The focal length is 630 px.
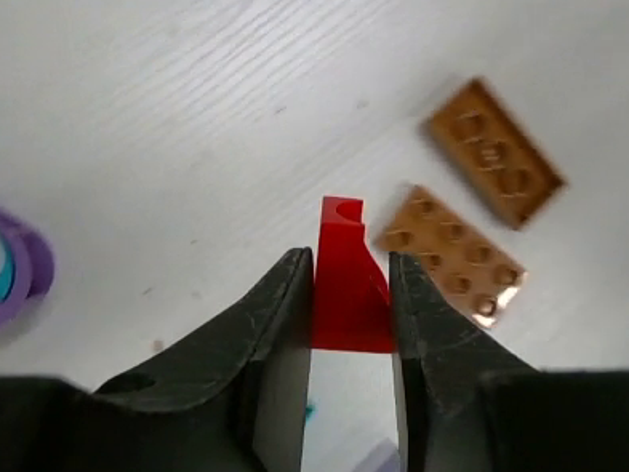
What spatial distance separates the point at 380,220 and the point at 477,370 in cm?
19.3

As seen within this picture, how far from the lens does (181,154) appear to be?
10.11 inches

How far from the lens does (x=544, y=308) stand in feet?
0.92

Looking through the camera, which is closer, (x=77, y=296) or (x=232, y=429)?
(x=232, y=429)

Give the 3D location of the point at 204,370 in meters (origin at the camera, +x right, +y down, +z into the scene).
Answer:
(-0.014, 0.017, 0.082)

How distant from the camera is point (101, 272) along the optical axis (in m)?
0.25

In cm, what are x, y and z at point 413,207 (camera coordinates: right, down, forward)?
(4.2, -1.2, 26.0)

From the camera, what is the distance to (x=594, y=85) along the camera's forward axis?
0.28 metres

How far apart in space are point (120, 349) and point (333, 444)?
95mm

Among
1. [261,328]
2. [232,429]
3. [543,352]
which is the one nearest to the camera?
[232,429]

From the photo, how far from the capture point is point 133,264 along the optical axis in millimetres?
255

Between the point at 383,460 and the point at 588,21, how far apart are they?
8.70 inches

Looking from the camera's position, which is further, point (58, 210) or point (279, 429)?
point (58, 210)

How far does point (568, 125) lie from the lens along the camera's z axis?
0.28 m

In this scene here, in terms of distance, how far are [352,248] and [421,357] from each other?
0.206 feet

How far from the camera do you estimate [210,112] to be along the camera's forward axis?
0.26 meters

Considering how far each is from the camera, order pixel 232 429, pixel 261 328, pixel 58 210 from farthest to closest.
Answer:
1. pixel 58 210
2. pixel 261 328
3. pixel 232 429

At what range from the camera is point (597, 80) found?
0.924 ft

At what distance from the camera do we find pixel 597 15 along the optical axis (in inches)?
11.06

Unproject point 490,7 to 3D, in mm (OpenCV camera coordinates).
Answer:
(80, -104, 273)

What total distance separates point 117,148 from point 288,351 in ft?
0.54

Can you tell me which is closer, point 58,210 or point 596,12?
point 58,210

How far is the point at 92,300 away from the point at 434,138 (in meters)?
0.15
